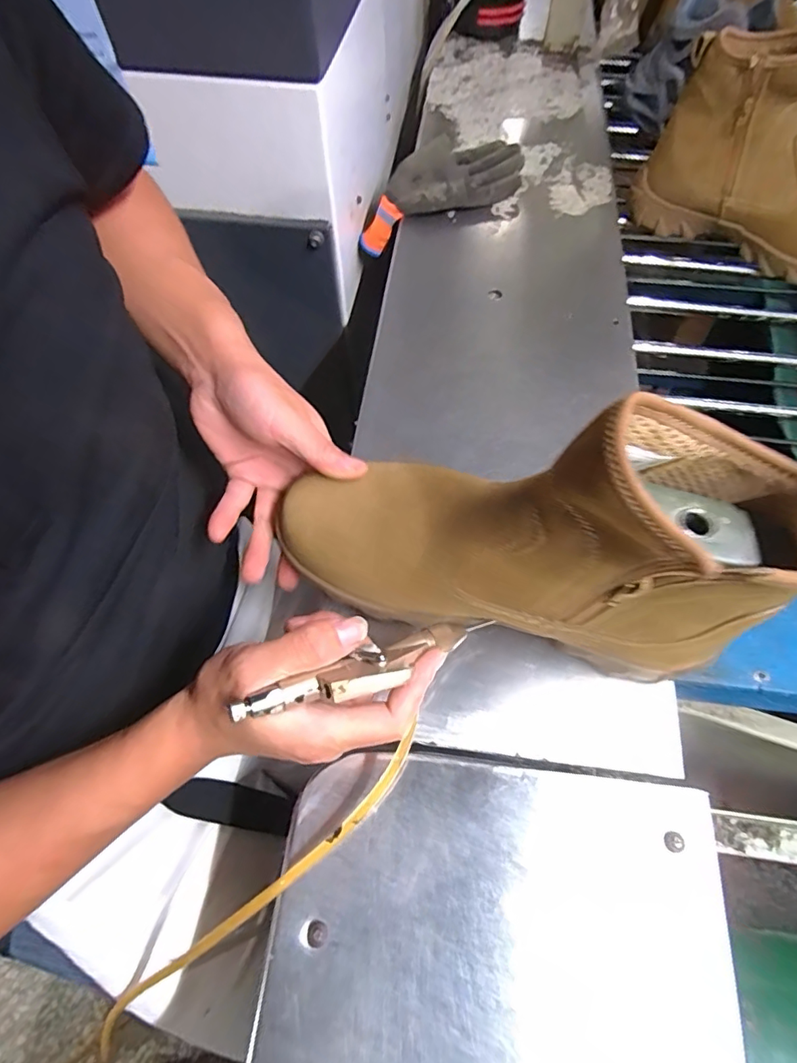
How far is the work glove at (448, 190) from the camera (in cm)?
60.3
